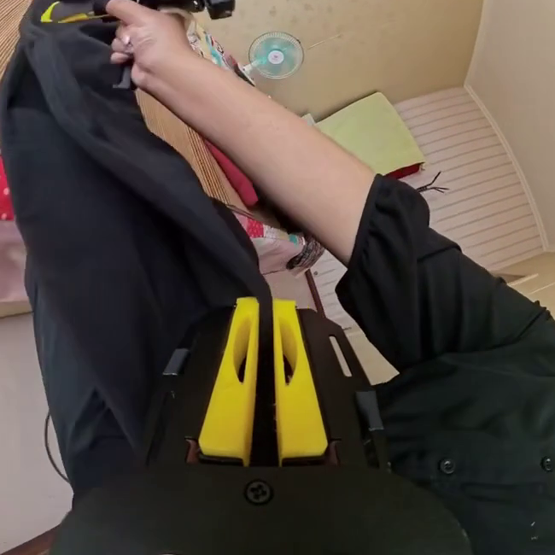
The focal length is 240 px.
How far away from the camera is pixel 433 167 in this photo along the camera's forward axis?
259.1 centimetres

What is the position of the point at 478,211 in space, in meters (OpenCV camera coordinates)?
(2.578, -0.925, 2.426)

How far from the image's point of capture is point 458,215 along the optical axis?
2.536 meters

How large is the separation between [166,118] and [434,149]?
3321mm

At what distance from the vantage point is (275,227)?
1.064 metres

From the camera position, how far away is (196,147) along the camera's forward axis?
67.3 cm

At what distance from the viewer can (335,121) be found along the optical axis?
2.655m

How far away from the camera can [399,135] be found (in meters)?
2.431

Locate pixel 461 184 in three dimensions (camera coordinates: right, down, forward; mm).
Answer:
(2358, -1257, 2477)

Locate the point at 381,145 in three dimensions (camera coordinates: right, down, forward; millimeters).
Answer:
(1226, -1591, 2510)

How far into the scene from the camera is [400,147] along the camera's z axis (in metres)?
2.445

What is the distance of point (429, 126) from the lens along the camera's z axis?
2538 mm

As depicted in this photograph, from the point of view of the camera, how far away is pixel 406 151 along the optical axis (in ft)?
7.958

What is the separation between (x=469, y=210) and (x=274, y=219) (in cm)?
290.9
